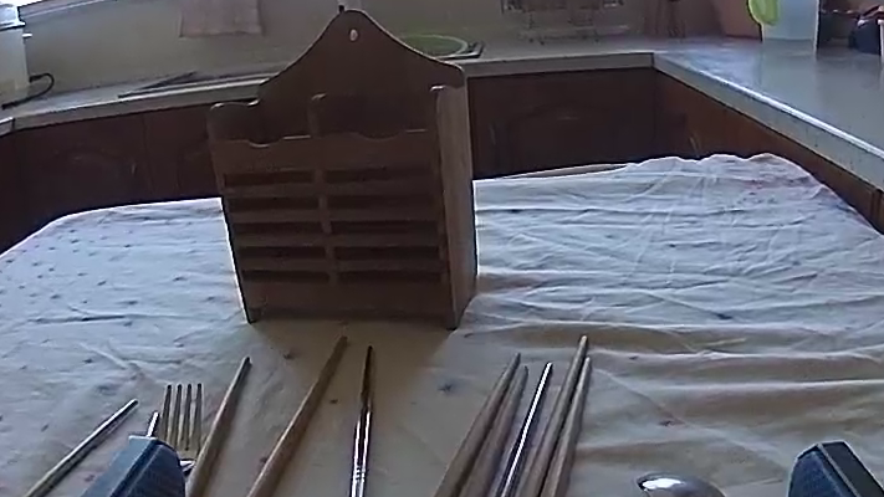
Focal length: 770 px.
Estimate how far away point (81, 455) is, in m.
0.319
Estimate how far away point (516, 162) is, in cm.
152.5
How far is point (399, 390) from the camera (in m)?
0.378
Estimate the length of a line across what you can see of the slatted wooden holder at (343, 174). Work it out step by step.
Actual span ≈ 19.2 cm
Opposite edges: (333, 18), (349, 319)
Apparent span = √((349 − 333)² + (319 − 18)²) = 301 px
